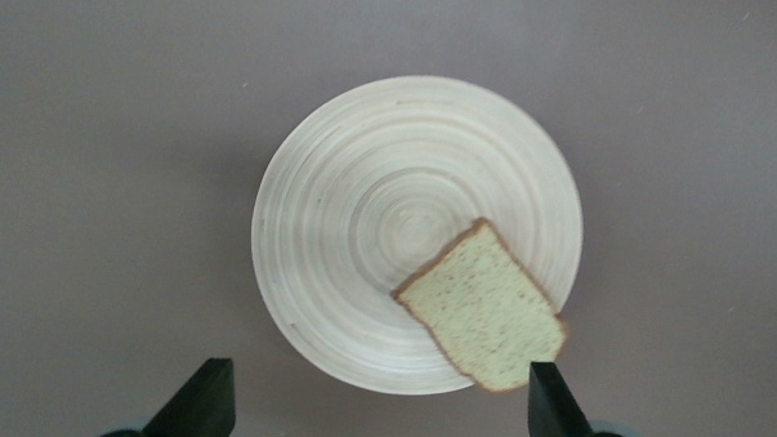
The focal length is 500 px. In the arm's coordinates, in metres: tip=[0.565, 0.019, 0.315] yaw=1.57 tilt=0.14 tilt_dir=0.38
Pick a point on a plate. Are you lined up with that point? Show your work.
Plate: at (392, 169)
Going straight down, the gripper lands at: (385, 178)
Error right in the picture ≈ 0.007 m
Error up in the picture ≈ 0.008 m
Picture right, in the arm's axes = (cos(yaw), sin(yaw)) = (cos(1.57), sin(1.57)) = (0.001, 1.000)
Picture up, in the arm's axes = (-sin(yaw), cos(yaw)) = (-1.000, 0.001)
Move = error right · picture right + error up · picture up = 0.007 · (0.001, 1.000) + 0.008 · (-1.000, 0.001) = (-0.008, 0.007) m
New position = tip + move = (0.565, 0.019) + (-0.008, 0.007) = (0.557, 0.026) m
Length of the move = √((-0.008)² + 0.007²) = 0.011 m
Lined up (within 0.02 m)? 0.011 < 0.02, so yes
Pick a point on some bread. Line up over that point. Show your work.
Bread: at (486, 312)
Going straight down, the gripper lands at: (385, 178)
Error right in the picture ≈ 0.088 m
Error up in the picture ≈ -0.122 m
Picture right, in the arm's axes = (cos(yaw), sin(yaw)) = (cos(1.57), sin(1.57)) = (0.001, 1.000)
Picture up, in the arm's axes = (-sin(yaw), cos(yaw)) = (-1.000, 0.001)
Move = error right · picture right + error up · picture up = 0.088 · (0.001, 1.000) + (-0.122) · (-1.000, 0.001) = (0.122, 0.088) m
New position = tip + move = (0.565, 0.019) + (0.122, 0.088) = (0.687, 0.107) m
Length of the move = √(0.122² + 0.088²) = 0.150 m
Lined up to begin with (within 0.02 m)? 0.150 ≥ 0.02, so no
